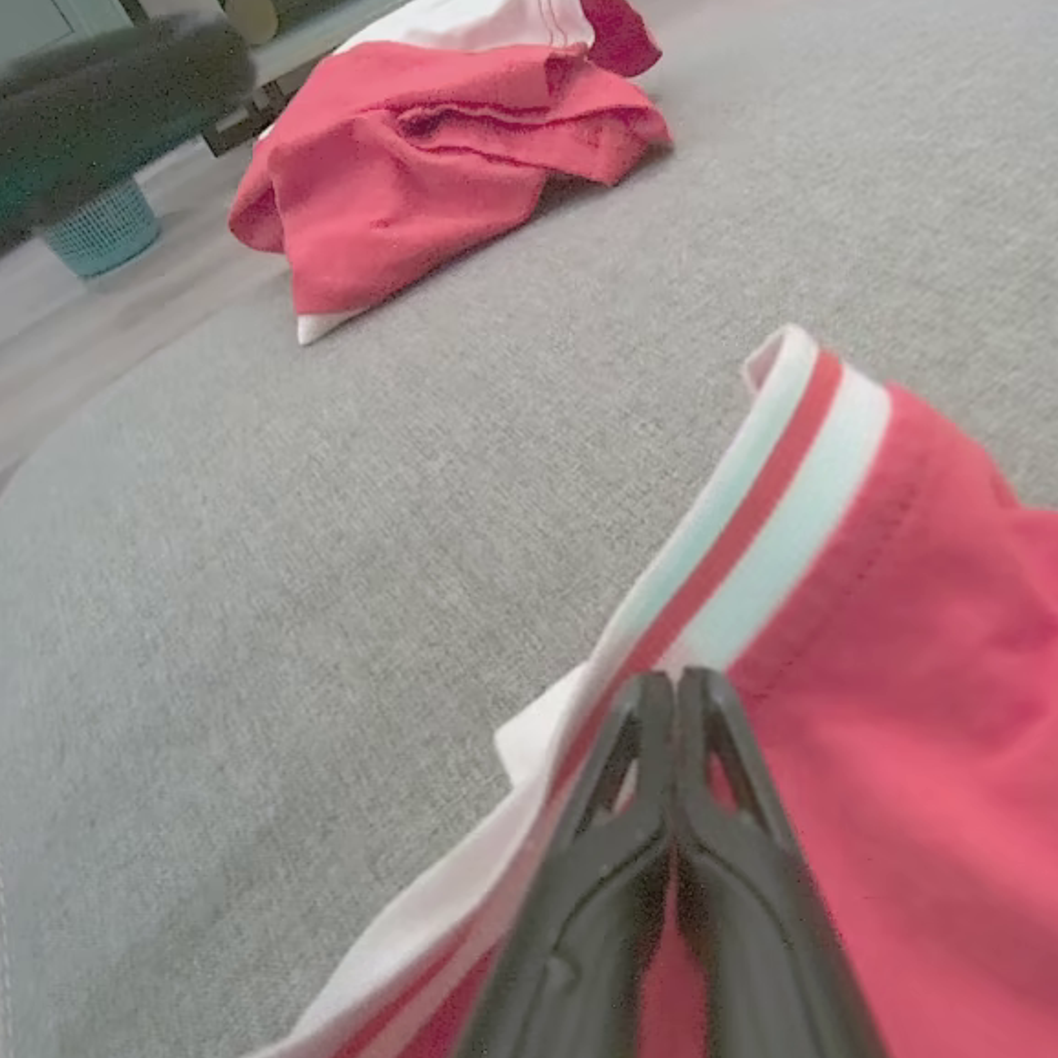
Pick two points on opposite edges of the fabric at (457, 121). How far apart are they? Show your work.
Actual size ≈ 18.5 cm
Endpoints: (237, 236), (643, 25)
Apparent size = √((643 − 237)² + (236 − 25)²) = 458 px
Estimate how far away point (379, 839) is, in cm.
16.3
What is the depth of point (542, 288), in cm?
27.0
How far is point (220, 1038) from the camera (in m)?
0.154
